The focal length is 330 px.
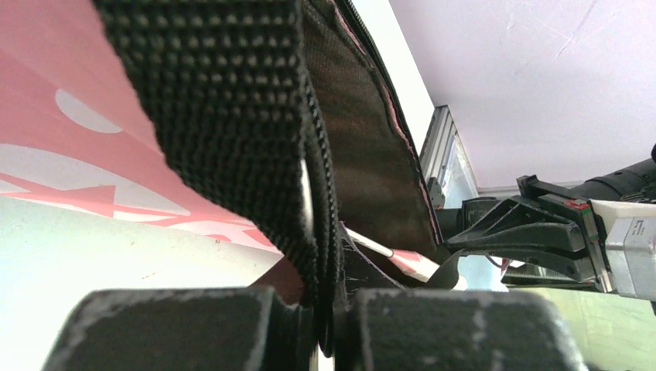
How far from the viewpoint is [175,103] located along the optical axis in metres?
0.060

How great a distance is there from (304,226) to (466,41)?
69.3cm

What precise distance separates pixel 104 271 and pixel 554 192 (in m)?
0.357

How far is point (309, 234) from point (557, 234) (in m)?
0.265

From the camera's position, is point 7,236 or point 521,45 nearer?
point 7,236

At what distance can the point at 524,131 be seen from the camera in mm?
745

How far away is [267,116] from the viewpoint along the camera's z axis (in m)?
0.061

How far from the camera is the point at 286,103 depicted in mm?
60

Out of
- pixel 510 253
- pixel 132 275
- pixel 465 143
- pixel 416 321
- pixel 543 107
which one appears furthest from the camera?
pixel 465 143

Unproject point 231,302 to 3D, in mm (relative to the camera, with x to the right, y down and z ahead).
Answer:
(-10, 12, 33)

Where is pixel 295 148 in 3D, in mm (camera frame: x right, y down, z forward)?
(-7, -8, 65)

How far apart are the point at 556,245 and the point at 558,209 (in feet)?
0.098

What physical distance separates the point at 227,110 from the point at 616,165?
93.8cm

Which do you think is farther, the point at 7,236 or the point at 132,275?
the point at 132,275

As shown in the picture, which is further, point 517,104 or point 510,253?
point 517,104

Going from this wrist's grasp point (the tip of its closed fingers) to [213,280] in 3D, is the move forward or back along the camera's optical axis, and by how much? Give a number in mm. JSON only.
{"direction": "forward", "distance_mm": 128}

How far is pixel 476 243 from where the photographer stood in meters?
0.318

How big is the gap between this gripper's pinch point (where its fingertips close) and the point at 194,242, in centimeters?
16.2

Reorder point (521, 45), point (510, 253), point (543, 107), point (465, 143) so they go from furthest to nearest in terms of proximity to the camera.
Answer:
1. point (465, 143)
2. point (543, 107)
3. point (521, 45)
4. point (510, 253)

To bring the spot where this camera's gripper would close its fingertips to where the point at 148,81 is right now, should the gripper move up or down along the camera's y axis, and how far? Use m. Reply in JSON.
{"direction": "up", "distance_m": 0.036}

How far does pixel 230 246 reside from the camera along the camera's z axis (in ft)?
0.959

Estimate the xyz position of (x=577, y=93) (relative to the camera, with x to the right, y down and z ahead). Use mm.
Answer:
(482, -183, 641)

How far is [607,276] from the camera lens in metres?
0.252

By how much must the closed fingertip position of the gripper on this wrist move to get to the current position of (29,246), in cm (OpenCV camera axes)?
(-17.1, 1.7, 4.0)

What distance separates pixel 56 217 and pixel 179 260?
84 millimetres

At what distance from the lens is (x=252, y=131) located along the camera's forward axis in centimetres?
6.3

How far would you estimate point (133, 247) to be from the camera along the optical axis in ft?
0.762
